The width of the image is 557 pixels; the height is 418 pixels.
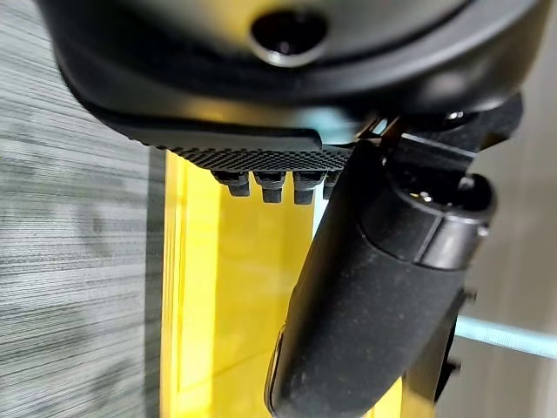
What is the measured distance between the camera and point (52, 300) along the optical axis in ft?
1.644

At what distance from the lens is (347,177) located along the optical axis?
7.3 centimetres

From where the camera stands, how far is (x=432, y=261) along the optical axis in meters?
0.066

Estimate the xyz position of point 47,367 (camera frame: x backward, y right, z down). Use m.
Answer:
(-0.494, -0.469, 0.281)

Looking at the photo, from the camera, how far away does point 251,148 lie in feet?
0.245

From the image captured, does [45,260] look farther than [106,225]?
No

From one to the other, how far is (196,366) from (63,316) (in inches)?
10.91

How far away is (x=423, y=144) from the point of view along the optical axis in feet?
0.203

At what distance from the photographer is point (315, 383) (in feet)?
0.302

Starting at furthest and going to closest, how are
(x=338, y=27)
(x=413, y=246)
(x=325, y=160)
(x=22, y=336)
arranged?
1. (x=22, y=336)
2. (x=325, y=160)
3. (x=413, y=246)
4. (x=338, y=27)

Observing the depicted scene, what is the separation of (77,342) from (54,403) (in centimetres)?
11.6

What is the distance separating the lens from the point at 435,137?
62 millimetres

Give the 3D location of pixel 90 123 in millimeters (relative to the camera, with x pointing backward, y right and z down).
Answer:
(-539, -416, -197)

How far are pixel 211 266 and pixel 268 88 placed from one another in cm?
54.1

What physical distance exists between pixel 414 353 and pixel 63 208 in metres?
0.651

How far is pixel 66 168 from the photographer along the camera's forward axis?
513 mm

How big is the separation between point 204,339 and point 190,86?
1.933ft

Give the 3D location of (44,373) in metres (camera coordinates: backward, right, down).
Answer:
(-0.491, -0.472, 0.291)

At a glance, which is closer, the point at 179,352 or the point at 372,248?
the point at 372,248

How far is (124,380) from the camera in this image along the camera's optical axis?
0.603 m

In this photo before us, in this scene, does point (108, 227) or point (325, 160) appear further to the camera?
point (108, 227)

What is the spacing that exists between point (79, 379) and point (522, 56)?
772 millimetres

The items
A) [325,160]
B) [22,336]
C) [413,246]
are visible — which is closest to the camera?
[413,246]
